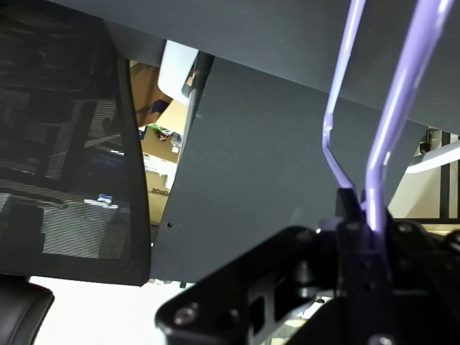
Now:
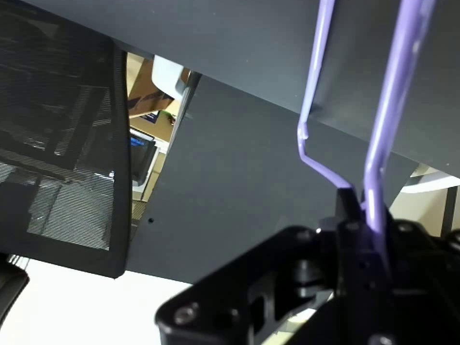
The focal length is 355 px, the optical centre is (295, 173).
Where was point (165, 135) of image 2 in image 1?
[156, 152]
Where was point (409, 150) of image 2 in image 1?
[428, 116]
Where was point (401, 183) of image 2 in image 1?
[404, 166]
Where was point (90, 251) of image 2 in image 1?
[110, 263]
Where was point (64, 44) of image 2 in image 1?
[65, 59]
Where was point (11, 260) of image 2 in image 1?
[31, 280]
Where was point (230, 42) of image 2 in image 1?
[267, 23]
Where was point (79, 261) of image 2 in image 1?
[101, 274]
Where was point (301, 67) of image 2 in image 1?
[335, 41]
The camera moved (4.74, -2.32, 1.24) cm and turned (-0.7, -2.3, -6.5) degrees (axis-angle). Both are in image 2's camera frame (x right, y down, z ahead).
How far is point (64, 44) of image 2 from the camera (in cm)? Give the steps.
Same point in image 1: (65, 59)
Lens distortion: small
Corrected for the turn = (65, 59) rotated by (0.7, 2.3, 6.5) degrees = (98, 33)
Parallax in x = 98 - 64 = 34 px
Pixels from centre = 98 - 295 = -197 px
Depth = (focal length * move right - pixels from centre * move ahead) / parallax = (355 * 4.74 - (-197) * 1.24) / 34 = (1682.7 - (-244.28)) / 34 = 1926.98 / 34 = 56.7 cm
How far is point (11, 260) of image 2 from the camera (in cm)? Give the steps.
Same point in image 1: (31, 280)
Lens distortion: small
Corrected for the turn = (31, 280) rotated by (0.7, 2.3, 6.5) degrees = (44, 244)
Parallax in x = 44 - 11 = 33 px
Pixels from centre = 44 - 295 = -251 px
Depth = (focal length * move right - pixels from centre * move ahead) / parallax = (355 * 4.74 - (-251) * 1.24) / 33 = (1682.7 - (-311.24)) / 33 = 1993.94 / 33 = 60.4 cm
